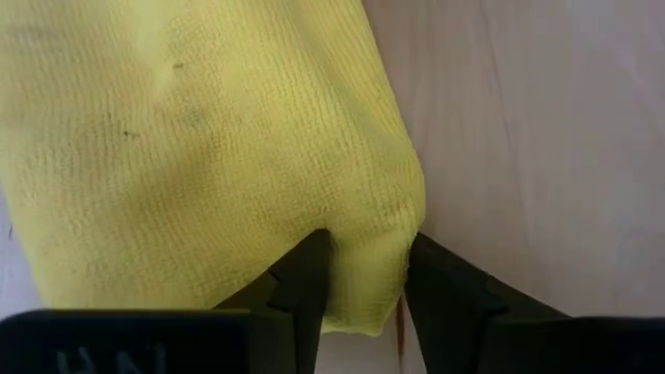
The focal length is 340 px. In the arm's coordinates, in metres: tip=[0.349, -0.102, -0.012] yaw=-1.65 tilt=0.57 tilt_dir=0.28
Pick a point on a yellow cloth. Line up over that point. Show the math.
Yellow cloth: at (204, 139)
Spot straight below the gripper: (366, 249)
Error right in the picture: about -0.053 m
Error up in the picture: about 0.037 m
Picture right, in the arm's axes = (cos(yaw), sin(yaw)) = (cos(-1.65), sin(-1.65)) = (-0.079, -0.997)
Picture up, in the arm's axes = (-sin(yaw), cos(yaw)) = (0.997, -0.079)
Move = error right * picture right + error up * picture up = -0.053 * (-0.079, -0.997) + 0.037 * (0.997, -0.079) = (0.041, 0.050) m
Target = tip + move = (0.349, -0.102) + (0.041, 0.050) = (0.390, -0.052) m
Length of the move = sqrt(0.041^2 + 0.050^2) = 0.065 m
Lined up before the move (within 0.02 m)? 0.065 >= 0.02, so no
